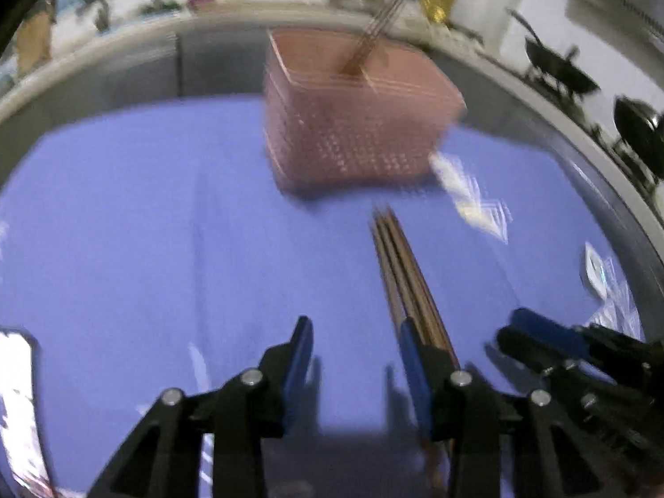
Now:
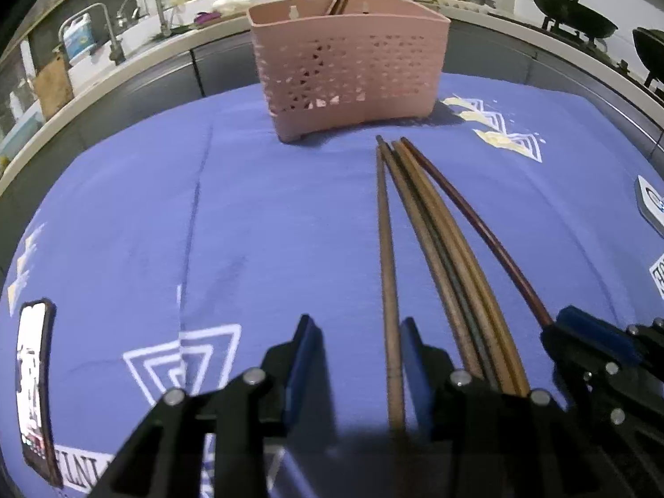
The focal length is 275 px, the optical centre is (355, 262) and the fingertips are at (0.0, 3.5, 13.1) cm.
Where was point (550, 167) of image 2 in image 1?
[513, 241]
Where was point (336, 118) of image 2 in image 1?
[337, 179]
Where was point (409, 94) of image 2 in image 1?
[405, 163]
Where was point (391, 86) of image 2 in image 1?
[392, 156]
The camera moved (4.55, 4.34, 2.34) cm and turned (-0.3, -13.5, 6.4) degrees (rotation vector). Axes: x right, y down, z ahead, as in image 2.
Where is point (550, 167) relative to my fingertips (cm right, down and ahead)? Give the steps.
In image 1: (513, 241)
Lens distortion: too large to triangulate
Depth by eye: about 19.9 cm
Right of the camera: about 18.4 cm
Down from the camera: about -9.0 cm
From the fingertips = (right, down, depth) - fingertips = (18.4, -9.0, 19.9) - (0.0, 3.5, 13.1) = (18.4, -12.5, 6.8) cm
Is that point where the fingertips would close? no
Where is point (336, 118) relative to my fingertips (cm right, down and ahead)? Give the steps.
In image 1: (337, 179)
Lens distortion: too large to triangulate
Depth by eye: about 20.4 cm
Right of the camera: about -1.6 cm
Down from the camera: about -11.8 cm
From the fingertips = (right, down, depth) - fingertips = (-1.6, -11.8, 20.4) - (0.0, 3.5, 13.1) = (-1.6, -15.3, 7.3) cm
Is that point where the fingertips would close? no
